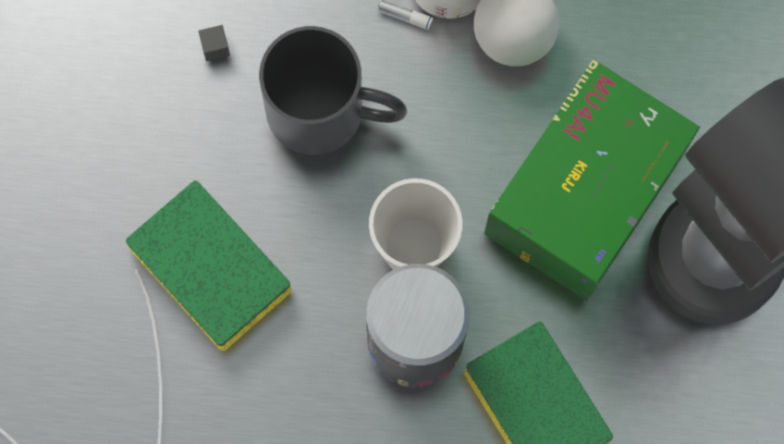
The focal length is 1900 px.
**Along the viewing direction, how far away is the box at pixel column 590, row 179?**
4.7ft

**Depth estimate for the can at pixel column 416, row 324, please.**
4.5ft

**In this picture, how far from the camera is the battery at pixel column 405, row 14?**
5.0ft

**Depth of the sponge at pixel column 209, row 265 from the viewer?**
4.8ft

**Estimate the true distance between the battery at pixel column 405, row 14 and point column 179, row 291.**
0.9ft

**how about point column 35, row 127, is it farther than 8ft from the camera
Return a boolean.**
false

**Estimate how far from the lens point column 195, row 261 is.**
4.8ft

